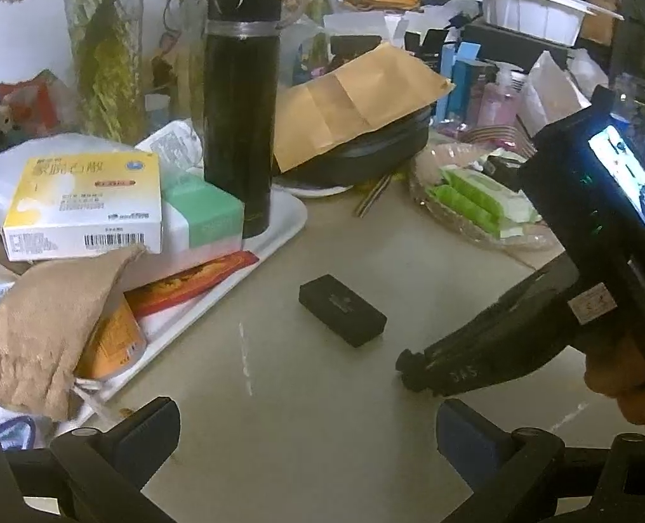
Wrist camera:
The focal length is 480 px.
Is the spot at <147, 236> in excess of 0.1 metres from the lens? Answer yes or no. yes
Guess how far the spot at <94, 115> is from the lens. 0.403 metres
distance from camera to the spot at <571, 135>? 0.166 metres
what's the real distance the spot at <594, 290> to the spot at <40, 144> 0.446 metres
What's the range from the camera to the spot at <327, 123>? 0.467 metres
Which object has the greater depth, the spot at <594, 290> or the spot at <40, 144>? the spot at <40, 144>
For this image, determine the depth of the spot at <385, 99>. 0.485 metres
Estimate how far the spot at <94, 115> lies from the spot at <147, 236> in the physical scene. 0.195 metres
